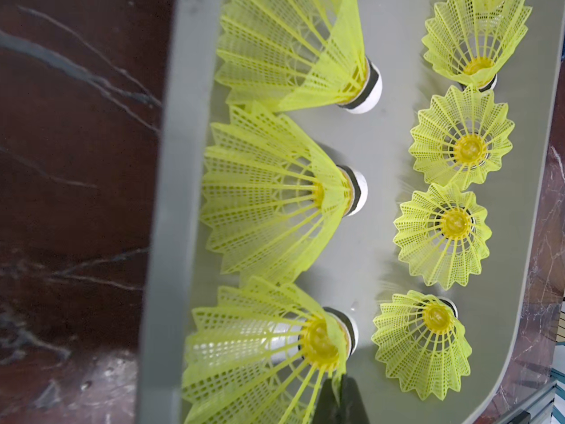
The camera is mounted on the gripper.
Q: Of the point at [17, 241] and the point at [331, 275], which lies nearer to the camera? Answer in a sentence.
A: The point at [17, 241] is closer.
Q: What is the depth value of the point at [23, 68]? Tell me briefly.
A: Estimated at 109 mm.
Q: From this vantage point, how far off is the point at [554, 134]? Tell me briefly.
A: Looks like 387 mm.
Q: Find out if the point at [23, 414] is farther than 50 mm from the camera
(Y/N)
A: Y.
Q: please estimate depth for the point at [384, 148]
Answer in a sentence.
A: It's about 188 mm away.
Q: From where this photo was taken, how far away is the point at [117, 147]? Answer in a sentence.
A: I'd say 122 mm.
